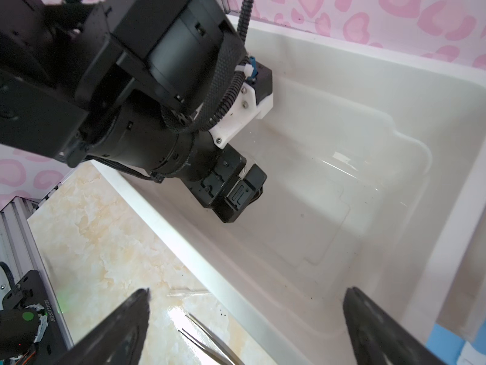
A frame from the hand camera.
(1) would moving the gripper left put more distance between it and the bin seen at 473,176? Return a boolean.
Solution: true
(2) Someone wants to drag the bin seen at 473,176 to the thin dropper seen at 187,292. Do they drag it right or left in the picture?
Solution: left
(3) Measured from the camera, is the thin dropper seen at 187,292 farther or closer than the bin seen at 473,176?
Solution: farther
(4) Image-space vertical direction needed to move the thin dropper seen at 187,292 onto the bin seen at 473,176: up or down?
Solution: up
